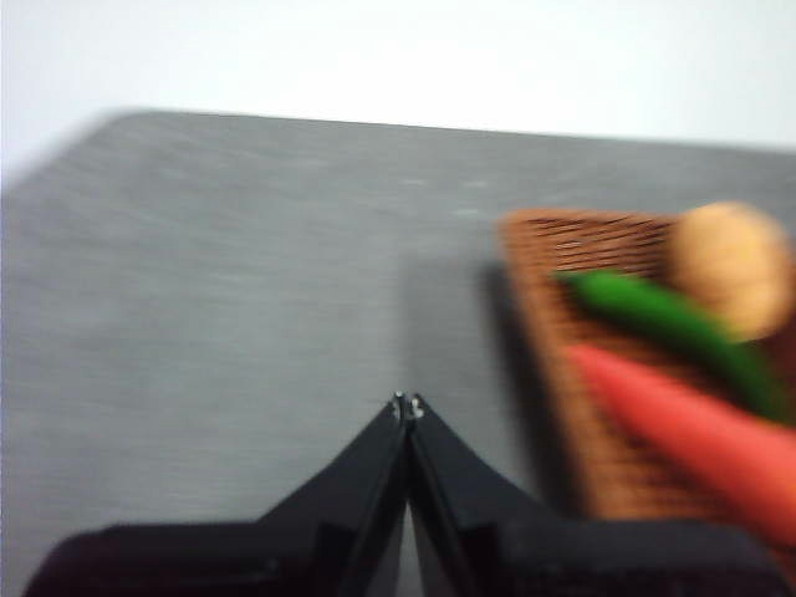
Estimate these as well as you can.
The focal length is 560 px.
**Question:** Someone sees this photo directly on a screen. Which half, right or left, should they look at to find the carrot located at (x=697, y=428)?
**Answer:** Right

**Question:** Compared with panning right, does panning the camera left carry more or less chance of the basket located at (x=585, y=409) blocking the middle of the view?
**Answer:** Less

